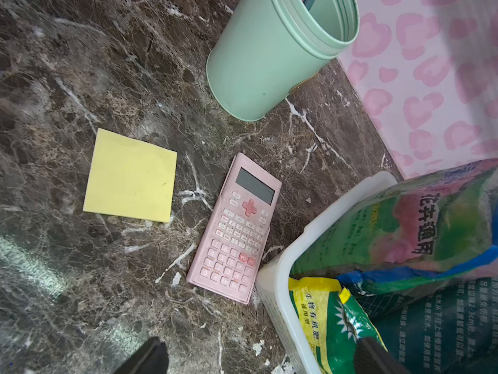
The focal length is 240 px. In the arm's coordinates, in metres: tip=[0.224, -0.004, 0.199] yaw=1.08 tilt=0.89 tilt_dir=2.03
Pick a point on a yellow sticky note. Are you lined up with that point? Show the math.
Yellow sticky note: at (131, 180)
Going straight down, the gripper lands at: (153, 301)
Error right in the image ≈ -0.032 m
Error up in the image ≈ 0.111 m
Image right, in the arm's axes = (cos(yaw), sin(yaw)) = (cos(1.08), sin(1.08)) = (0.471, 0.882)
Image up, in the arm's axes = (-sin(yaw), cos(yaw)) = (-0.882, 0.471)
Move = error right × image right + error up × image up = -0.032 × (0.471, 0.882) + 0.111 × (-0.882, 0.471) = (-0.113, 0.024) m
New position = tip + move = (0.224, -0.004) + (-0.113, 0.024) = (0.111, 0.020) m
Length of the move = √((-0.113)² + 0.024²) = 0.116 m
Lined up (within 0.02 m)? 0.116 ≥ 0.02, so no
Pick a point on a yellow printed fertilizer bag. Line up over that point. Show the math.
Yellow printed fertilizer bag: at (334, 321)
Going straight down, the gripper lands at: (153, 301)
Error right in the image ≈ 0.124 m
Error up in the image ≈ -0.013 m
Image right, in the arm's axes = (cos(yaw), sin(yaw)) = (cos(1.08), sin(1.08)) = (0.471, 0.882)
Image up, in the arm's axes = (-sin(yaw), cos(yaw)) = (-0.882, 0.471)
Move = error right × image right + error up × image up = 0.124 × (0.471, 0.882) + (-0.013) × (-0.882, 0.471) = (0.070, 0.103) m
New position = tip + move = (0.224, -0.004) + (0.070, 0.103) = (0.294, 0.099) m
Length of the move = √(0.070² + 0.103²) = 0.125 m
Lined up before the move (within 0.02 m)? 0.125 ≥ 0.02, so no
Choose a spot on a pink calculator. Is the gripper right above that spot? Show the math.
Pink calculator: at (224, 267)
Going straight down, the gripper lands at: (153, 301)
Error right in the image ≈ 0.071 m
Error up in the image ≈ 0.031 m
Image right, in the arm's axes = (cos(yaw), sin(yaw)) = (cos(1.08), sin(1.08)) = (0.471, 0.882)
Image up, in the arm's axes = (-sin(yaw), cos(yaw)) = (-0.882, 0.471)
Move = error right × image right + error up × image up = 0.071 × (0.471, 0.882) + 0.031 × (-0.882, 0.471) = (0.006, 0.077) m
New position = tip + move = (0.224, -0.004) + (0.006, 0.077) = (0.230, 0.073) m
Length of the move = √(0.006² + 0.077²) = 0.077 m
Lined up (within 0.02 m)? 0.077 ≥ 0.02, so no
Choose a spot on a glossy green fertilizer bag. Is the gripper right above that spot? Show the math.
Glossy green fertilizer bag: at (432, 228)
Going straight down, the gripper lands at: (153, 301)
Error right in the image ≈ 0.145 m
Error up in the image ≈ 0.055 m
Image right, in the arm's axes = (cos(yaw), sin(yaw)) = (cos(1.08), sin(1.08)) = (0.471, 0.882)
Image up, in the arm's axes = (-sin(yaw), cos(yaw)) = (-0.882, 0.471)
Move = error right × image right + error up × image up = 0.145 × (0.471, 0.882) + 0.055 × (-0.882, 0.471) = (0.020, 0.154) m
New position = tip + move = (0.224, -0.004) + (0.020, 0.154) = (0.244, 0.150) m
Length of the move = √(0.020² + 0.154²) = 0.155 m
Lined up (within 0.02 m)? 0.155 ≥ 0.02, so no
